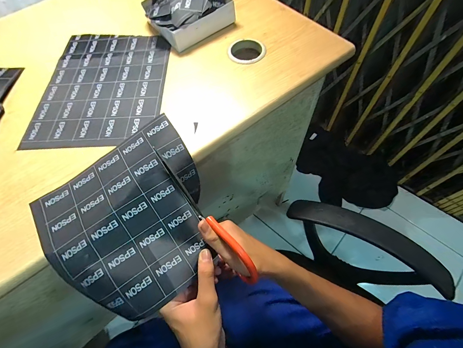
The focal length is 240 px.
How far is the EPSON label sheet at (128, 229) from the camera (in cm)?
31.1
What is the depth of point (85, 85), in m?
0.413
